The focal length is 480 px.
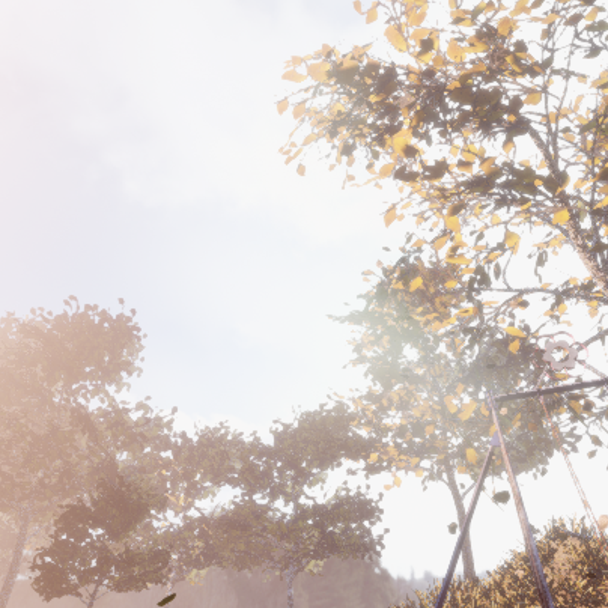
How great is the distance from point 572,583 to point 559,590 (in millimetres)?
694

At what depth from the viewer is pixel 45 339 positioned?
4170 cm

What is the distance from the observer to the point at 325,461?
4628 centimetres

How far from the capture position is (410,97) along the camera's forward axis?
21699 millimetres

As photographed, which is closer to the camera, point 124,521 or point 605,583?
point 605,583

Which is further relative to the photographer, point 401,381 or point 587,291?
point 401,381

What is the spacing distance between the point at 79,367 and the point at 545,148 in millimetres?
40621

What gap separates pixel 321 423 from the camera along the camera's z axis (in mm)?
49151

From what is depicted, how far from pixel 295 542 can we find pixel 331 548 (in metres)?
3.14

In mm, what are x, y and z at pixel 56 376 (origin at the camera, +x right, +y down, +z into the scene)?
(-20551, 5797, 42468)

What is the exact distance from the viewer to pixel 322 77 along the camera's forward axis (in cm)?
1966

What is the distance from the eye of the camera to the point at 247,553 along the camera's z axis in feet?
155

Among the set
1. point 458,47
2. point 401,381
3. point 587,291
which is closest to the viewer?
point 458,47

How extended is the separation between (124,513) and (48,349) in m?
21.5

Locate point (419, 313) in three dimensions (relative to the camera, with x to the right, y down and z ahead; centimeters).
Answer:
(1168, 72, 4777)

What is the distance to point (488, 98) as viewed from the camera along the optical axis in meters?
20.0

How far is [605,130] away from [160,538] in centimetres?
4726

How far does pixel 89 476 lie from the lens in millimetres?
41834

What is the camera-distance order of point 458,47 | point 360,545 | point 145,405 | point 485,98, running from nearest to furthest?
point 485,98, point 458,47, point 360,545, point 145,405

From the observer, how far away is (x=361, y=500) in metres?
44.6

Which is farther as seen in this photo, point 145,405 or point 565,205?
point 145,405

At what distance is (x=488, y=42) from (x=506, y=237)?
29.6 feet

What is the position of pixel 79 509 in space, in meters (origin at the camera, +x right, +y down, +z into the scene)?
(-11.61, 10.50, 27.05)
